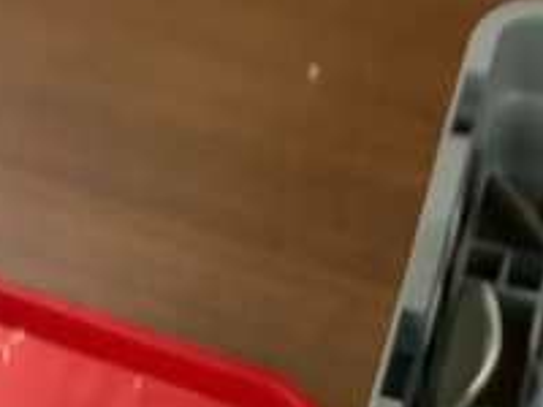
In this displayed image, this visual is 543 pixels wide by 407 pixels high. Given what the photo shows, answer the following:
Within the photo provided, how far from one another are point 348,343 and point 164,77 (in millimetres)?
170

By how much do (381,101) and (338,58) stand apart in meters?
0.035

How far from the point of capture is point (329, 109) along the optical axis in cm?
42.7

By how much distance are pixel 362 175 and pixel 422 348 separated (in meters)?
0.162

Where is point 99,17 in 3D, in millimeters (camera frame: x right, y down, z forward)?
(-88, -96, 471)

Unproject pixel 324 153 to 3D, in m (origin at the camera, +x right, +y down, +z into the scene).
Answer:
(0.026, -0.023, 0.413)

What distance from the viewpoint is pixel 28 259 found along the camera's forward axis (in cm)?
39.3

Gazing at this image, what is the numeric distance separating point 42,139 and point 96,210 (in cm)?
5.2

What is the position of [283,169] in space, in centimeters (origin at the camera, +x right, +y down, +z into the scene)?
(0.7, -1.5, 41.0)

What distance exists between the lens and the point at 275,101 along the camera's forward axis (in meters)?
0.432

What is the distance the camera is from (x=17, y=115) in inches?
17.27

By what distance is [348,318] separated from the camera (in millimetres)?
366

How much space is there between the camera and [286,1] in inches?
18.40

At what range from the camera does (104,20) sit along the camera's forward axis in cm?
47.0

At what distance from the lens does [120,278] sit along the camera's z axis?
0.385 metres

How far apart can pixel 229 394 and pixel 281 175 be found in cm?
11.1

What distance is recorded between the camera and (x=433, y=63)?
438 mm
